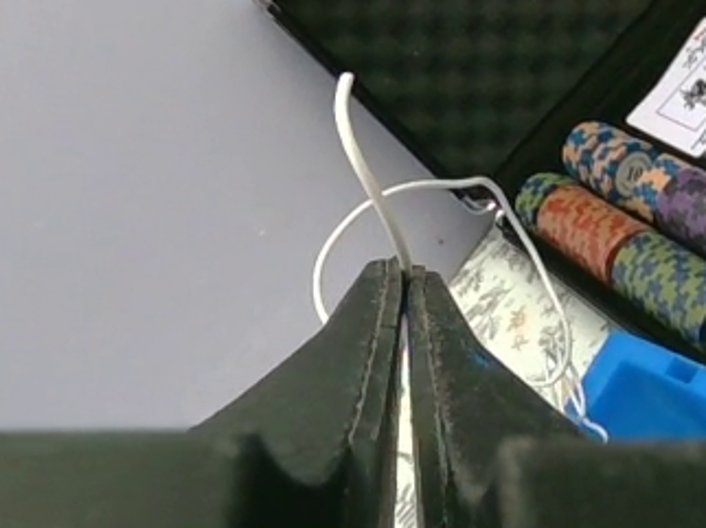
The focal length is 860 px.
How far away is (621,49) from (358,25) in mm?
178

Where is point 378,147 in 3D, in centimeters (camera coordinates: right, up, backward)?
(1.7, 7.7, -56.1)

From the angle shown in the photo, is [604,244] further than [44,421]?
No

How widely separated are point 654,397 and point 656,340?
3.79 inches

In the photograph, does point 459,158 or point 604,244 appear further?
point 459,158

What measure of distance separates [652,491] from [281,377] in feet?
0.215

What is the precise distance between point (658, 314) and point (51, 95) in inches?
13.23

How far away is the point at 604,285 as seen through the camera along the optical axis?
0.466 metres

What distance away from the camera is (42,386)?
513 mm

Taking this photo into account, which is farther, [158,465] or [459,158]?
[459,158]

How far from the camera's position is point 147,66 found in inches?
19.02

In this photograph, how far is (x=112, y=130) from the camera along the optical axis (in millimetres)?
485

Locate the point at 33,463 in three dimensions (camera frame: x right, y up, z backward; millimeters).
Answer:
(-12, -8, -35)

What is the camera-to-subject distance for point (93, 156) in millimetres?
484

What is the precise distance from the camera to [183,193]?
51.4 centimetres

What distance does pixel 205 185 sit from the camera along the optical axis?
519 millimetres

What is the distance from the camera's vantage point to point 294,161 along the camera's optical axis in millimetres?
541
